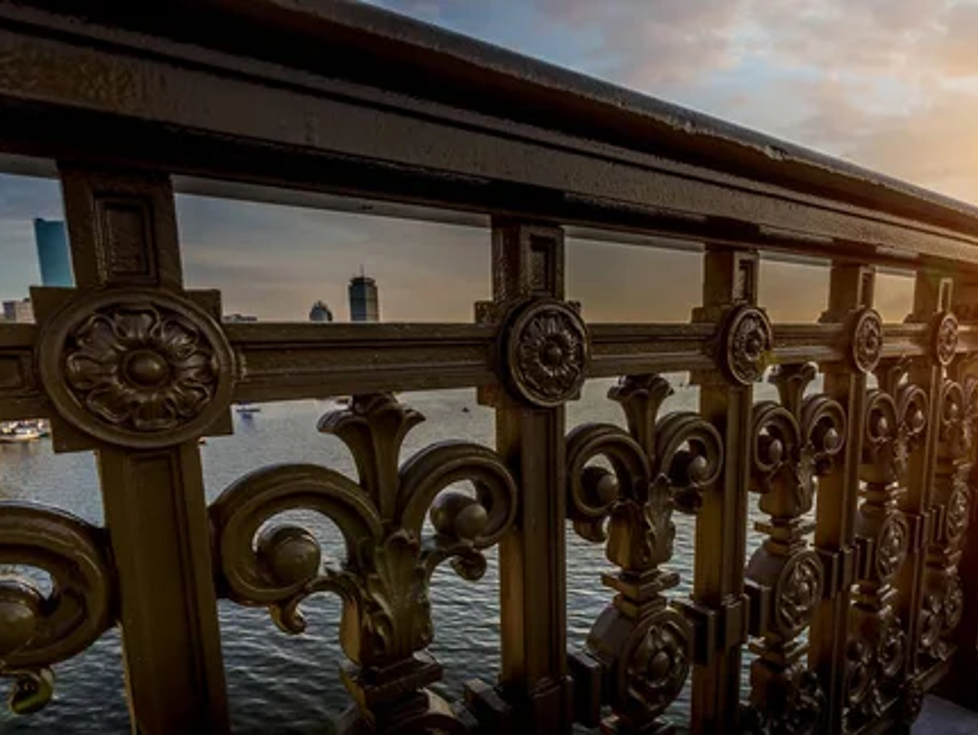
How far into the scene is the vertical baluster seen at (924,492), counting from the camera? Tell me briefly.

132 centimetres, roughly.

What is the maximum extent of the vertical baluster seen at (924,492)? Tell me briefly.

85 centimetres, roughly.

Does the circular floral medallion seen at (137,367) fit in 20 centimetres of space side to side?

yes

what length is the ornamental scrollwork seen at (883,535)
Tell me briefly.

About 62 centimetres, I think.

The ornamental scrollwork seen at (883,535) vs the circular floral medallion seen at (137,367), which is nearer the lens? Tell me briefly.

The closer one is the circular floral medallion.

